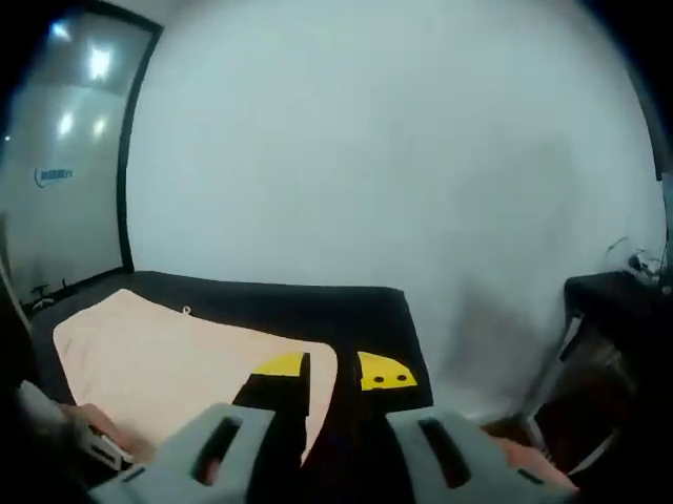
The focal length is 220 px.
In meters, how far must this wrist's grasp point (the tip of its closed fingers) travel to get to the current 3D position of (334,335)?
0.26

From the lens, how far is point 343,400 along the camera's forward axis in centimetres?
22.2

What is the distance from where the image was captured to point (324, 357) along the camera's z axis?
29.5 centimetres

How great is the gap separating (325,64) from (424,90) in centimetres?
30.5

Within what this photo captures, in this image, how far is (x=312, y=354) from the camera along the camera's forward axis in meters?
0.30

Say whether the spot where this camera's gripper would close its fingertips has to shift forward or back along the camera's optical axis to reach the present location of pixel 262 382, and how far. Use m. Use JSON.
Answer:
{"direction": "back", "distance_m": 0.049}

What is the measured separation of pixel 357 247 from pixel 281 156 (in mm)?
338

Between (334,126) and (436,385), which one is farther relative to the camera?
(436,385)

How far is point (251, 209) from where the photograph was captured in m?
0.64

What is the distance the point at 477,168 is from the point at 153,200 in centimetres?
120.1

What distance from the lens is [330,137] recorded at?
552 millimetres

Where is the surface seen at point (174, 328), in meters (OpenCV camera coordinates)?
(-0.323, 0.155, 0.343)

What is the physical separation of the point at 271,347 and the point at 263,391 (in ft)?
0.89

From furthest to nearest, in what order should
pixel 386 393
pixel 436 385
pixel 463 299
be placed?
pixel 436 385, pixel 463 299, pixel 386 393

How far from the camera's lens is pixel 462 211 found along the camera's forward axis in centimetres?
53.2

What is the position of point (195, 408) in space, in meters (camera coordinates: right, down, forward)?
(-0.170, 0.193, 0.179)

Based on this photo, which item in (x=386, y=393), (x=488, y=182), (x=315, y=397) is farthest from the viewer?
(x=488, y=182)

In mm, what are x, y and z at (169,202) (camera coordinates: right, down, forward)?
(-652, -196, 689)

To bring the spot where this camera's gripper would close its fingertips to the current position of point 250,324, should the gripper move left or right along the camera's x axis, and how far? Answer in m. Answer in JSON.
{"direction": "left", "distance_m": 0.178}

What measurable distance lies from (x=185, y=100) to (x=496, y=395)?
6.059 ft

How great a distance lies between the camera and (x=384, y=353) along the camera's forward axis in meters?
0.31

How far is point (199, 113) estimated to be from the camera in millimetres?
593

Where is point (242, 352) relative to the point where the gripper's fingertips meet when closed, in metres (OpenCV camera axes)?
(-0.156, 0.103, 0.174)

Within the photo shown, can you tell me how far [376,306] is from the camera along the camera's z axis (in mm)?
484

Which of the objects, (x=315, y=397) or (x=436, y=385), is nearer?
(x=315, y=397)

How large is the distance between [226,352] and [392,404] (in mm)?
321
